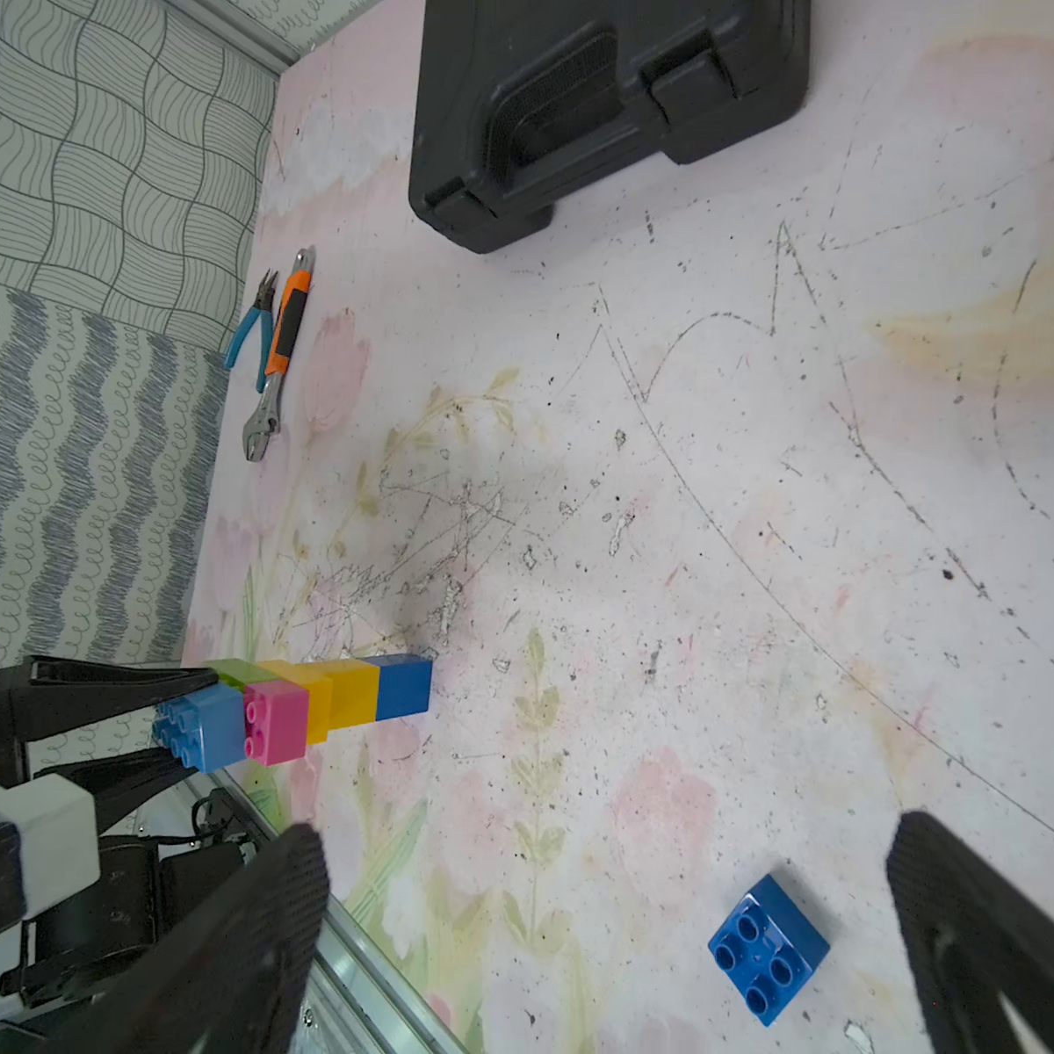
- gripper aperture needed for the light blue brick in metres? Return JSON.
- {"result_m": 0.044}
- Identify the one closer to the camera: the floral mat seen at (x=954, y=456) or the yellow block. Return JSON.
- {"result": "floral mat"}
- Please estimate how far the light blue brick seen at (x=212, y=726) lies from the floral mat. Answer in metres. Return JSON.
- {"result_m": 0.347}
